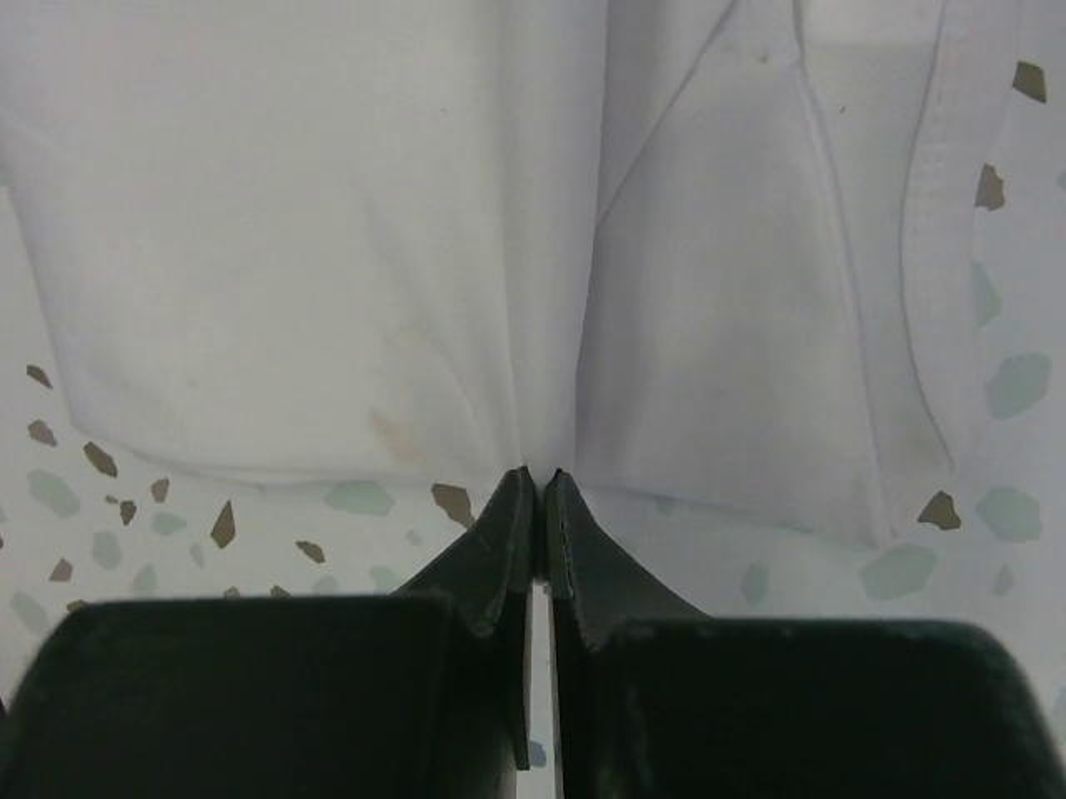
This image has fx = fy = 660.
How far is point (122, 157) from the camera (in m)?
0.172
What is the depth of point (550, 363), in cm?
14.9
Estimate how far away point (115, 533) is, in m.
0.221
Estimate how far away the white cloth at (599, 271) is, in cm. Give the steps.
True size ~ 24.3 cm
Edge pixels: (35, 271), (966, 271)
Size in pixels = 966 - 35 = 931 px
Distance = focal length * true size / size in pixels = 660 * 24.3 / 931 = 17.2 cm
